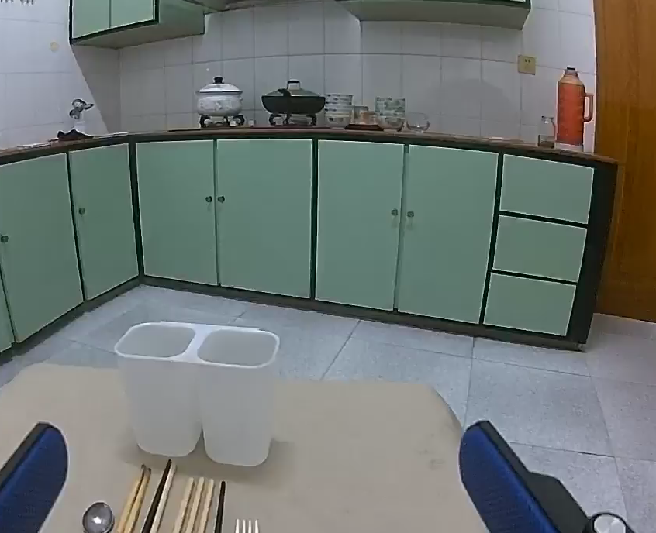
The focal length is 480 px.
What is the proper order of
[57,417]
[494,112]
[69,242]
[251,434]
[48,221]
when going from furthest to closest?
1. [494,112]
2. [69,242]
3. [48,221]
4. [57,417]
5. [251,434]

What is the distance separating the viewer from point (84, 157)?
1.834 meters

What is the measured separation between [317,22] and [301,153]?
85.7cm

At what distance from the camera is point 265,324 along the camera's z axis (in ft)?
6.397

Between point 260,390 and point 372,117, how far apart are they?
1740mm

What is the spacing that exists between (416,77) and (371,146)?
2.104 ft

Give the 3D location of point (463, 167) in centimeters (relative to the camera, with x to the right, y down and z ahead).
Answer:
(51.4, -37.3, 172.1)

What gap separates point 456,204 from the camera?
69.73 inches

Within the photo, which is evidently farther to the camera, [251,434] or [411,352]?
[411,352]

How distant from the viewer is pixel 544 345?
5.929ft

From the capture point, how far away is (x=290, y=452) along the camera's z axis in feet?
1.516

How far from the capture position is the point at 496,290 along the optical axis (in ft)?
5.951

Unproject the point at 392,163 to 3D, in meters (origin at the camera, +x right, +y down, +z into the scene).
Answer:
(0.254, -0.395, 1.800)

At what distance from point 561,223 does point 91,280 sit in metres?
1.987

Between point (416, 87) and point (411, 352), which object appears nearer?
point (411, 352)

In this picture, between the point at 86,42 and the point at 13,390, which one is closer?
the point at 13,390

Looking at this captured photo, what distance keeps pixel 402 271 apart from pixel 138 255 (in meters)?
1.312

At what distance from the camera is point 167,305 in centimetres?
209.4

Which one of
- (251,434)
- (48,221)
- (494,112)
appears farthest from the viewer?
(494,112)

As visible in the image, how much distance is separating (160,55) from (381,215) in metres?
1.716

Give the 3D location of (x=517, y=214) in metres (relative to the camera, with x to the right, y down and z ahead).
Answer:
(0.725, -0.204, 1.706)

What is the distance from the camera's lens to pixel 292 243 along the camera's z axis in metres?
2.030

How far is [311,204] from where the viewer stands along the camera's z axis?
1.953 metres
